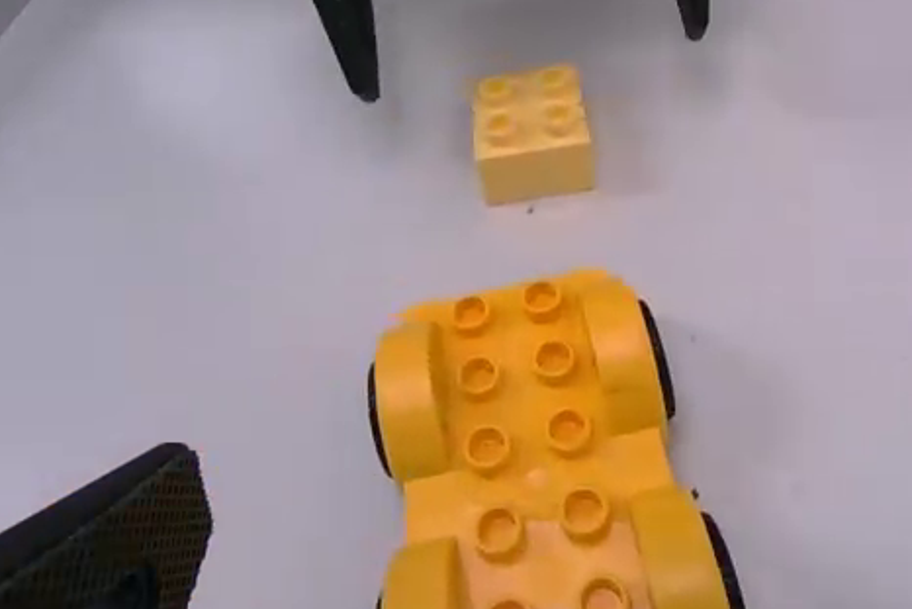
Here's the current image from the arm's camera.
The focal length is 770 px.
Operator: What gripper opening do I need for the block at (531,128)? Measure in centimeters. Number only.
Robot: 3.1
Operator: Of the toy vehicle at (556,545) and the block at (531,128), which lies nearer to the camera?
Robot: toy vehicle
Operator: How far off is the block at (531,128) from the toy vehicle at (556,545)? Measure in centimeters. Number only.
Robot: 11.1
